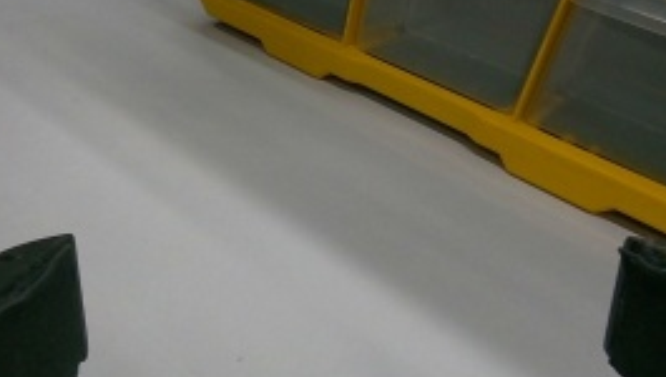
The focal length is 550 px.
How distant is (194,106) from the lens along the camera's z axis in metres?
0.318

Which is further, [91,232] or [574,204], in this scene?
[574,204]

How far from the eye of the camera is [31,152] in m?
0.253

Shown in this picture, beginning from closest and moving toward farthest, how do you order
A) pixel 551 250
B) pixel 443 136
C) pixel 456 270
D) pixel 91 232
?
pixel 91 232, pixel 456 270, pixel 551 250, pixel 443 136

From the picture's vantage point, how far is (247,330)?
18.9 centimetres

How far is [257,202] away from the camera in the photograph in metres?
0.252

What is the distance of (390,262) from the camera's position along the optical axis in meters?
0.234

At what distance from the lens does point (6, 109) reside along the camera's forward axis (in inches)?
11.07

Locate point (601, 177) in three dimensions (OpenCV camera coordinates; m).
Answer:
(0.134, -0.005, 0.283)

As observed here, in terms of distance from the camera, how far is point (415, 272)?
0.756 feet

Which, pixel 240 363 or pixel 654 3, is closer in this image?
pixel 240 363

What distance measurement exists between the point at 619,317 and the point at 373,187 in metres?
0.191

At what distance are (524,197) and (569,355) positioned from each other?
10.8cm

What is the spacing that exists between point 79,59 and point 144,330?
0.232 metres

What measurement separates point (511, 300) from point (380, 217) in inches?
2.69

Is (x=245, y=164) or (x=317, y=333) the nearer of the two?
(x=317, y=333)

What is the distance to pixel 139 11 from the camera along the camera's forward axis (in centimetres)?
43.2

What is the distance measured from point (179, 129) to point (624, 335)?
0.814ft

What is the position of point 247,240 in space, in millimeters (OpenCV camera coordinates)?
(-36, 22, 228)

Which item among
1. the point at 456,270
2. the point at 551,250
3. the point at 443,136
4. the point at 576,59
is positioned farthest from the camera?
the point at 443,136

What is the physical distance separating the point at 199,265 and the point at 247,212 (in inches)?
1.62

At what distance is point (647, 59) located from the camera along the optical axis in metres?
0.263

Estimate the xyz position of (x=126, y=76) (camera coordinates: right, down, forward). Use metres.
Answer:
(-0.129, -0.069, 0.336)
